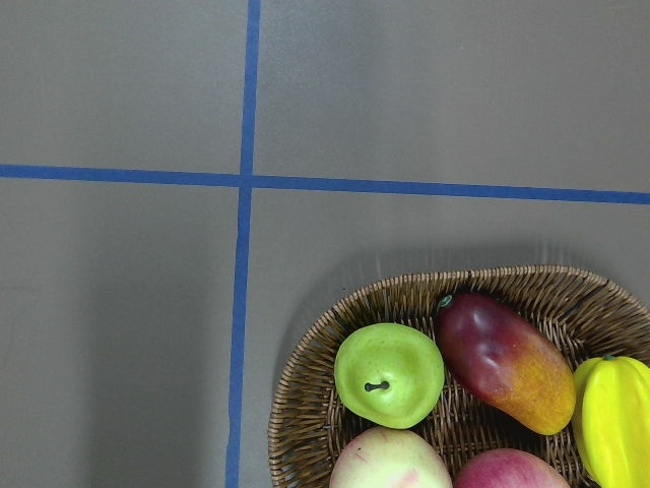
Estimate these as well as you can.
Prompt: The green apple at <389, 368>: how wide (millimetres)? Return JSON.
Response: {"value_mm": 73}

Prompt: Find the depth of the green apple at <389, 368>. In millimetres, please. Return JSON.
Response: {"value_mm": 301}

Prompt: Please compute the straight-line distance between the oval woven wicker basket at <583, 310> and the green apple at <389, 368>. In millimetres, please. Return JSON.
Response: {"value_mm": 167}

